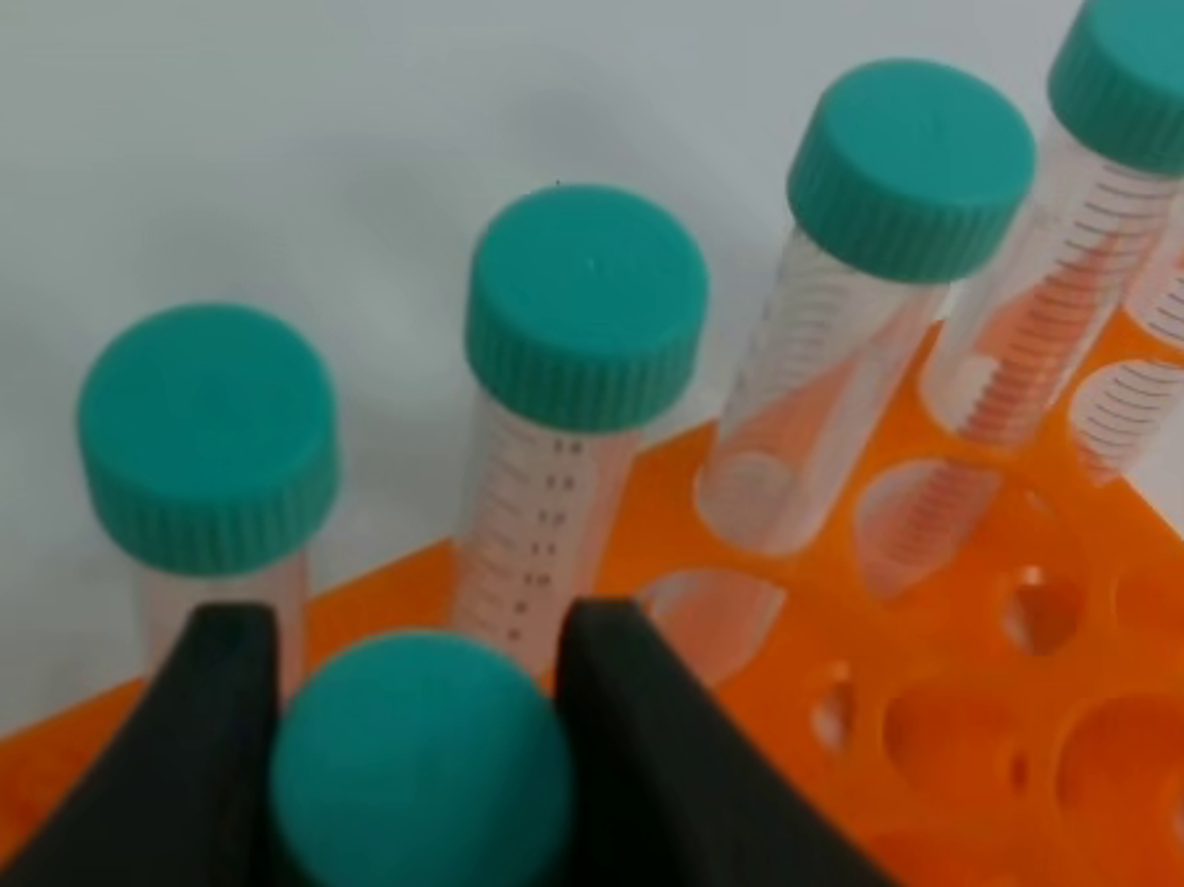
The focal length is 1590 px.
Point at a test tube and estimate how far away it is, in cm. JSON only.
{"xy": [421, 788], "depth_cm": 10.2}
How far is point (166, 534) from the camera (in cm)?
12.4
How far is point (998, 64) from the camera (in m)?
0.354
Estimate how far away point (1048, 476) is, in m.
0.217
